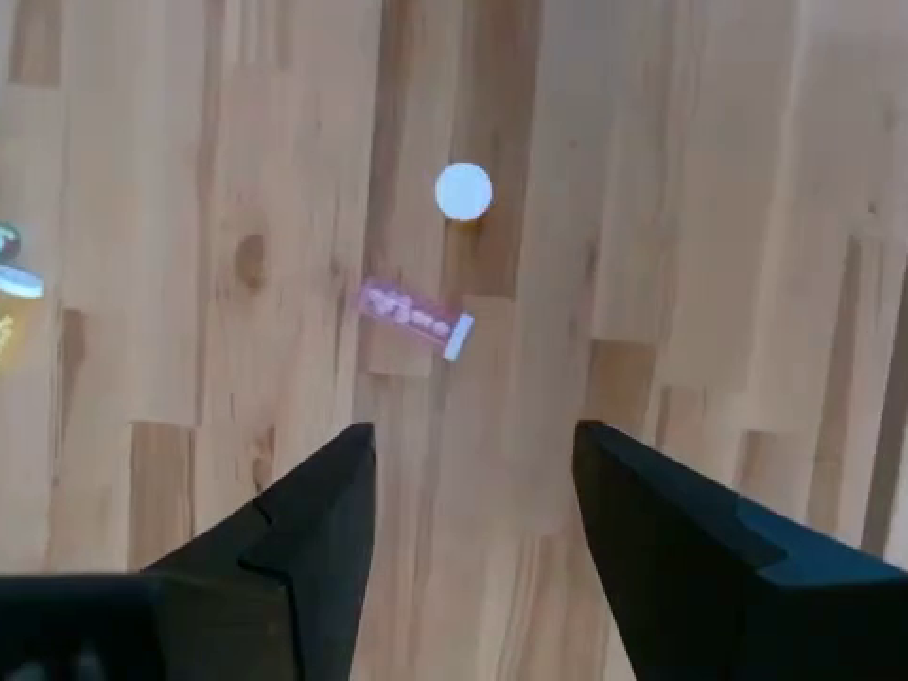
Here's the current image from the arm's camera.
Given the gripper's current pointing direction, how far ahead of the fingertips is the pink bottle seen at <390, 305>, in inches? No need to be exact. Approximately 9 inches.
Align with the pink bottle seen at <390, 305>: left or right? Left.
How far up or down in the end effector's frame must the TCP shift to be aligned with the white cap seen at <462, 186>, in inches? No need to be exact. Go 1 inch up.
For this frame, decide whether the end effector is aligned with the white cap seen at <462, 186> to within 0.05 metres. Yes.
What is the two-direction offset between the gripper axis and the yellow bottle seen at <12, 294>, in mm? 255 millimetres left, 44 millimetres down.
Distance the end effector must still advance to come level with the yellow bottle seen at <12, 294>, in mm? Approximately 248 millimetres.
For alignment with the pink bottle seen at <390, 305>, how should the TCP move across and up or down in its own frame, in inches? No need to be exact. 1 inch left, 2 inches down.
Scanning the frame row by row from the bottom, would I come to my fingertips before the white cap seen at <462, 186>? Yes.
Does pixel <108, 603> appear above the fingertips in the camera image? No.
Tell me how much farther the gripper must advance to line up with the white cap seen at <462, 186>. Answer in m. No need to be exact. Approximately 0.19 metres.
